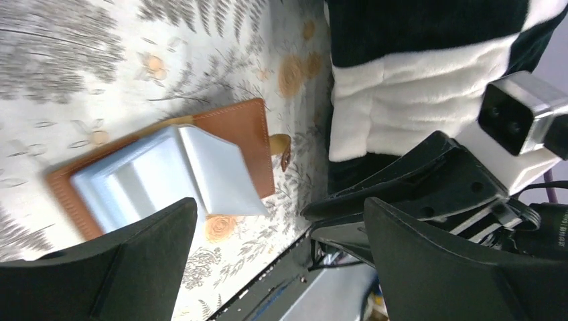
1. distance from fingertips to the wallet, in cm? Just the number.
11.0
